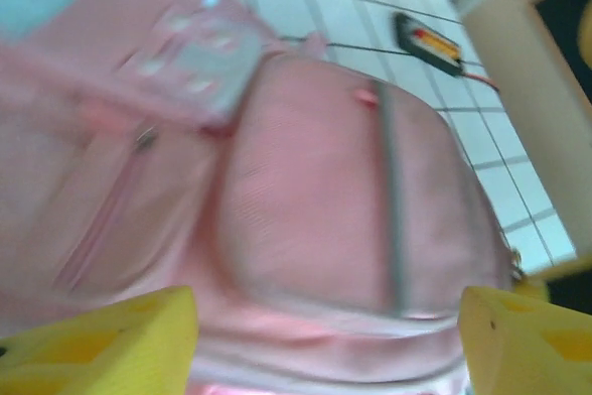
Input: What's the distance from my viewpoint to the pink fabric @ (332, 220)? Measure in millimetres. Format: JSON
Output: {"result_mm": 245}
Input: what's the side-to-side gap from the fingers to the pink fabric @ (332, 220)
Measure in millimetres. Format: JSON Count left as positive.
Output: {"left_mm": -5}
